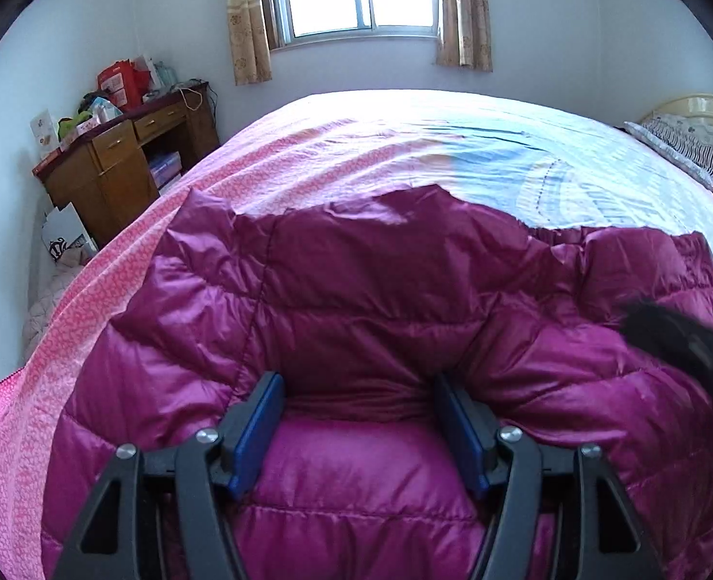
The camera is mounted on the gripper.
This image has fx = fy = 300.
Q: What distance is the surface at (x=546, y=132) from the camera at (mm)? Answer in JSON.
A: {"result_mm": 472}
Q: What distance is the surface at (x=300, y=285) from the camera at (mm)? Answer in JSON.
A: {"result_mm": 118}
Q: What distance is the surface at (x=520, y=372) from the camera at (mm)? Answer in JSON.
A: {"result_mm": 96}
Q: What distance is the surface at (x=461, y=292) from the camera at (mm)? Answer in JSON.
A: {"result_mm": 108}
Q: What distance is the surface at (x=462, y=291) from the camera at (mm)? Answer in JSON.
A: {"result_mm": 108}
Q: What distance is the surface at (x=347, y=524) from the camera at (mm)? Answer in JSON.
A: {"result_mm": 69}
